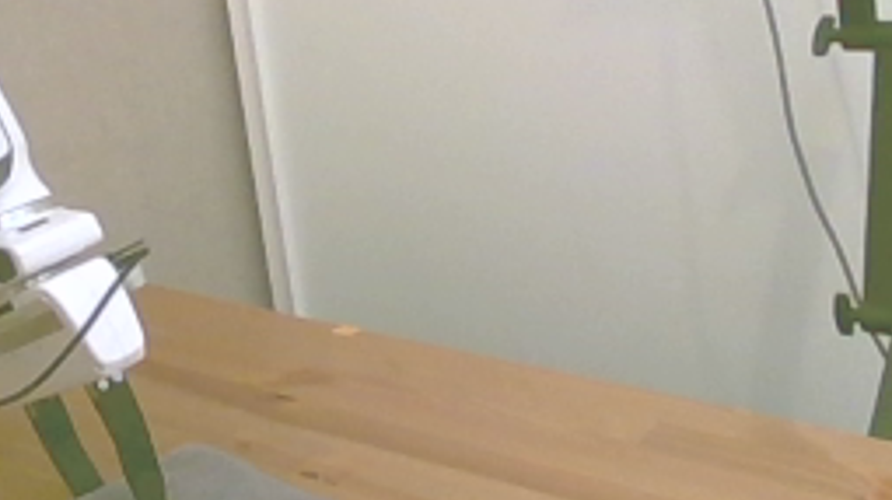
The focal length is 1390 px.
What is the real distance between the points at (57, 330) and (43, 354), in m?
0.04
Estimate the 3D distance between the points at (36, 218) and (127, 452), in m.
0.17
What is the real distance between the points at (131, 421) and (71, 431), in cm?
9.7
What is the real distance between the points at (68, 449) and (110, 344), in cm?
15.3
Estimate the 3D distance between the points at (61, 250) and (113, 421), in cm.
11.9
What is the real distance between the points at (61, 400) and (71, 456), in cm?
4.0
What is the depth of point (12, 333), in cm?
96.7
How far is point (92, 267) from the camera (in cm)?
89.2
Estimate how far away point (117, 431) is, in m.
0.91
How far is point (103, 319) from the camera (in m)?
0.88
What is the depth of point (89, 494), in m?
0.99
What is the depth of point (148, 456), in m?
0.92
